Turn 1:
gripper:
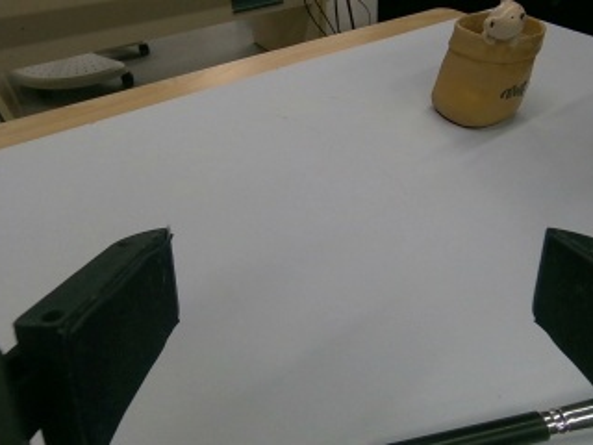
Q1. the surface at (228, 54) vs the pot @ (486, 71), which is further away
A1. surface at (228, 54)

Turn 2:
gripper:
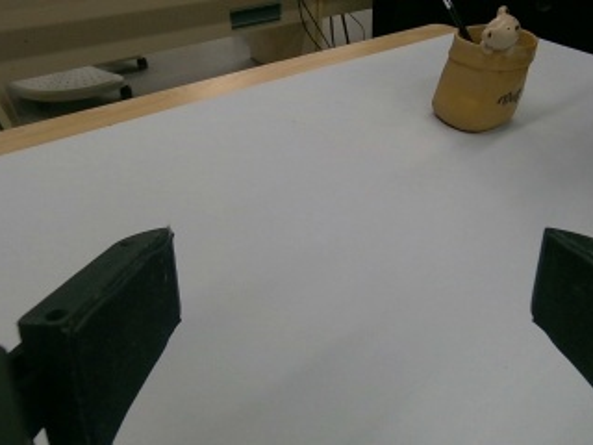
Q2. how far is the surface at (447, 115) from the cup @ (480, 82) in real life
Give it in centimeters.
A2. 4.3

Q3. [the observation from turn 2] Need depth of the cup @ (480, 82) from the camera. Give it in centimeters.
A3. 34.7

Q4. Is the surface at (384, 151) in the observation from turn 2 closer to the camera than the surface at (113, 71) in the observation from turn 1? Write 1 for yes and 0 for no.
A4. 1

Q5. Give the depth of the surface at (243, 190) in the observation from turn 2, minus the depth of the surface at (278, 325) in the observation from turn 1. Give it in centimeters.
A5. 9.9

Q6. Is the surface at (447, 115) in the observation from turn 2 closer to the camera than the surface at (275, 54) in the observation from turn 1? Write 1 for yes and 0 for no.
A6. 1

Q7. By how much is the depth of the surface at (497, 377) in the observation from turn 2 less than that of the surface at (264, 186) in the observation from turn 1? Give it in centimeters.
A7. 10.9

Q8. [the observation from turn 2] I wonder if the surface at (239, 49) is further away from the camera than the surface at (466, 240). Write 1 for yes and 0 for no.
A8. 1

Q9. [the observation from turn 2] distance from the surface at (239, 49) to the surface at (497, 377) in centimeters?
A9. 233.7

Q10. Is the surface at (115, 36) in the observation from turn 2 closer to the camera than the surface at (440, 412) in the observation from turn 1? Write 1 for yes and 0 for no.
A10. 0

